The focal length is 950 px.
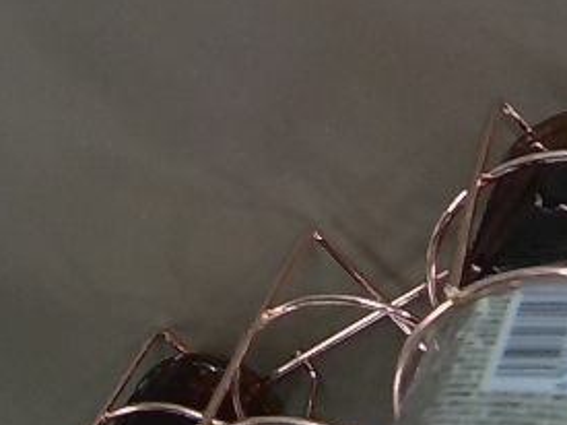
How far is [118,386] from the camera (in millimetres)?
419

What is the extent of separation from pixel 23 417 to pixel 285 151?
191 millimetres

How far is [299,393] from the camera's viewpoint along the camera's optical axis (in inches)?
16.05

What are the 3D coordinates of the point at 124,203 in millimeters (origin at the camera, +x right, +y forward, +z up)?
(-63, 376, 4)

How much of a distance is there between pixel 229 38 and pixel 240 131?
0.04 m

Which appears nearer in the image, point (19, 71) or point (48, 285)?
point (19, 71)

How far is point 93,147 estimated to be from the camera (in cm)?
36.5

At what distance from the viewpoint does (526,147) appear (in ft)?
0.98

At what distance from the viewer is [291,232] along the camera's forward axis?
0.37 m

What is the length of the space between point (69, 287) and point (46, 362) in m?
0.04

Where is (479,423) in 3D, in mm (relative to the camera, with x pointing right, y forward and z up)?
(38, 191, -41)

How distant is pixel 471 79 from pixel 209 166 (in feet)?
0.34

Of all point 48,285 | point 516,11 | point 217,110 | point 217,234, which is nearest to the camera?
point 516,11

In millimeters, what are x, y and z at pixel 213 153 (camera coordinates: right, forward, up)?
(-26, 357, 22)

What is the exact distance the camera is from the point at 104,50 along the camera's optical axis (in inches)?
13.51

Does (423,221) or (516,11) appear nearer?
(516,11)

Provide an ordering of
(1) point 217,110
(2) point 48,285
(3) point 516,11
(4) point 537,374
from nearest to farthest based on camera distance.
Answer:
(4) point 537,374 → (3) point 516,11 → (1) point 217,110 → (2) point 48,285

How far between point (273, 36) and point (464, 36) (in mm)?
66

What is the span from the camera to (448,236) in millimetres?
358

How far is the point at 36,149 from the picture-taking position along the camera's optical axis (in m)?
0.37

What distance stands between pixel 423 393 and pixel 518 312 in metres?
0.03

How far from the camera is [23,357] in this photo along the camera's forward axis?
42.6cm

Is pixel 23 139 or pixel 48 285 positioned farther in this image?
pixel 48 285
